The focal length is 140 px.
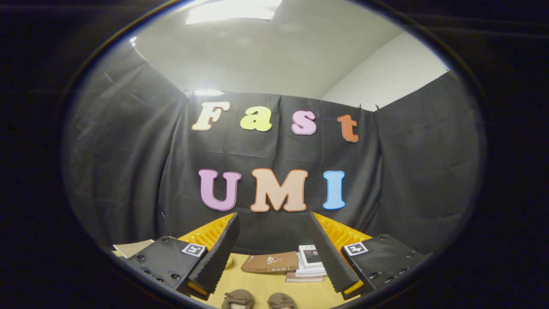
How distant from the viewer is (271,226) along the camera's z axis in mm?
809

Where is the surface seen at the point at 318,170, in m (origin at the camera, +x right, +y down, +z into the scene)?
(0.276, 0.082, 0.926)

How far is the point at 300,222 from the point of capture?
81.9cm

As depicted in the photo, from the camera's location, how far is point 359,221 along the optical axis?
76.5 centimetres

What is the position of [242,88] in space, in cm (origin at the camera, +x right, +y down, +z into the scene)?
(-67.9, -156.0, 230.5)

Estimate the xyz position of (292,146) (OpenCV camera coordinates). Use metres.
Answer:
(0.105, -0.108, 0.976)

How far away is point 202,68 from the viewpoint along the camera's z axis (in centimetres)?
163.9

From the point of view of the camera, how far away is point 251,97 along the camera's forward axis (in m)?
1.112

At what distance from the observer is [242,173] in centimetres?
90.3

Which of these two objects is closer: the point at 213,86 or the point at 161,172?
the point at 161,172

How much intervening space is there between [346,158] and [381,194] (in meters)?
0.433

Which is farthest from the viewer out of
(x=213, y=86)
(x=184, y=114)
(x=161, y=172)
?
(x=213, y=86)

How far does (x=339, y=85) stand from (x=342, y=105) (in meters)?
1.310

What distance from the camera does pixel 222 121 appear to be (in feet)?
3.362

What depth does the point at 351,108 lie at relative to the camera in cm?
112.4

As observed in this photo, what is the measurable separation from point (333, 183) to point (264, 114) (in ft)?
2.542

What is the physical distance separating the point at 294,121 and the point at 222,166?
2.124ft

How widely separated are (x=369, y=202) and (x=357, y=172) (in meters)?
0.269

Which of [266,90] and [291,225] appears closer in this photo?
[291,225]

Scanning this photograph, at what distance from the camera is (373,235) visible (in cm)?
71.0

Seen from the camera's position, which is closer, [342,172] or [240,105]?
[342,172]

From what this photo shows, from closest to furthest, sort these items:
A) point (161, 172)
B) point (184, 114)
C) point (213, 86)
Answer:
point (161, 172)
point (184, 114)
point (213, 86)

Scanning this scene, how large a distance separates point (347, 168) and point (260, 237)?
80.0 centimetres
